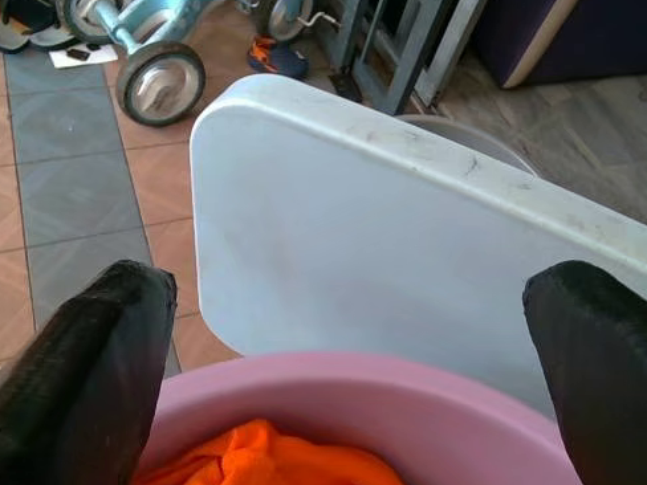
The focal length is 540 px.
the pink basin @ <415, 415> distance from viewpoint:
0.229m
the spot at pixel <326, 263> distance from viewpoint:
0.270m
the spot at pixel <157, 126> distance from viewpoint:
1.073m
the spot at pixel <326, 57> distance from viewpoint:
1.281m
